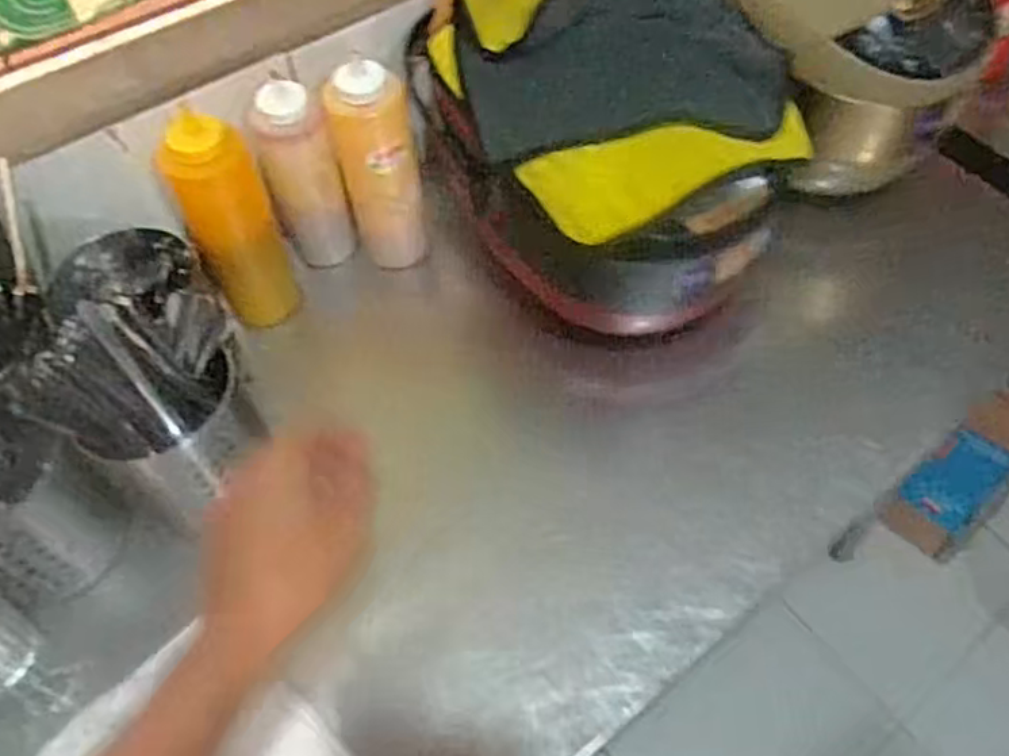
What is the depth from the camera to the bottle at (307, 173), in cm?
82.9
